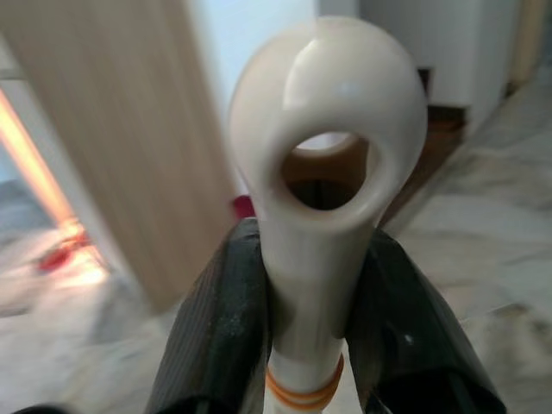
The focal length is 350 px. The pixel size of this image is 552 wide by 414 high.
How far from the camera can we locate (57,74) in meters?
0.805

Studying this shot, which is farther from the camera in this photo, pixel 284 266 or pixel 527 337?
pixel 527 337

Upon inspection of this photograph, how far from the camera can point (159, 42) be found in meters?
0.906

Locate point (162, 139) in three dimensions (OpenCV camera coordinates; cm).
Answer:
(-32.8, -18.4, 99.2)

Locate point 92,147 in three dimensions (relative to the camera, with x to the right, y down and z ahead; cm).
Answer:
(-46.2, -14.3, 87.2)

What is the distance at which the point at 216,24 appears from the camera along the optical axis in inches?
35.86

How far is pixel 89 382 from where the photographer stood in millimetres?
996

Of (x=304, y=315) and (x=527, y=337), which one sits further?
(x=527, y=337)

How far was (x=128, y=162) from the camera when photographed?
941 mm

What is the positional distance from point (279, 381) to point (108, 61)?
3.094ft

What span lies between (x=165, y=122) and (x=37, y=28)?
0.336 metres

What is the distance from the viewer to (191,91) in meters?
1.013

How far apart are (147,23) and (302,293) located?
992mm

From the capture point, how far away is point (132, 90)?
89.5 cm

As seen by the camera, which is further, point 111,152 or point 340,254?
point 111,152

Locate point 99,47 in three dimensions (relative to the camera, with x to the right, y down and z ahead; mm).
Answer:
(-424, -373, 832)

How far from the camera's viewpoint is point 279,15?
0.791 metres

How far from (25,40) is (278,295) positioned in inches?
38.26

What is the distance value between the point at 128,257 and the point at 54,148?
0.357m

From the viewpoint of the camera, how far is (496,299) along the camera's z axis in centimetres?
97.0

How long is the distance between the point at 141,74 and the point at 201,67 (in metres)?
0.183
